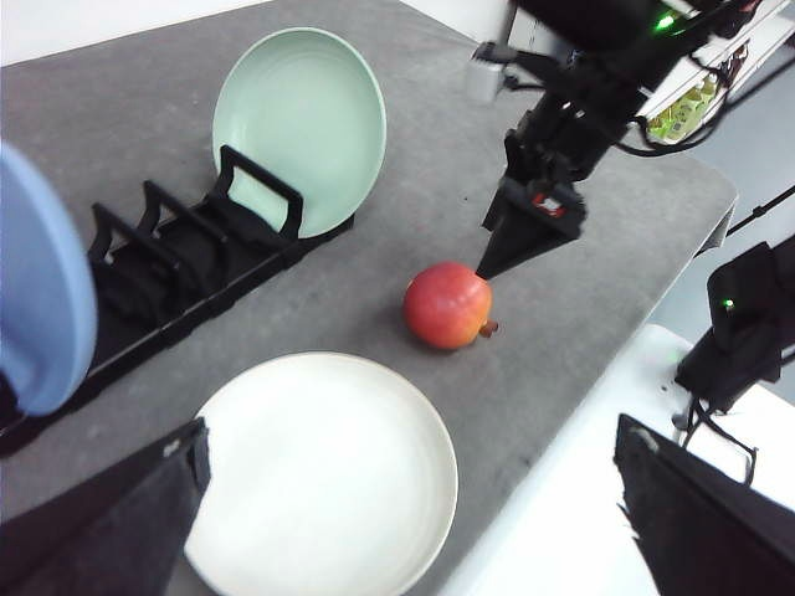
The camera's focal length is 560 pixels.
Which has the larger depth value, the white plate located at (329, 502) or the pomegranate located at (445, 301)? the pomegranate
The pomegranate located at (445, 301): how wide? 8.2 cm
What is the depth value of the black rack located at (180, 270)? 45.4 cm
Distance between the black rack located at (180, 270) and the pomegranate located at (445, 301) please 22.0 cm
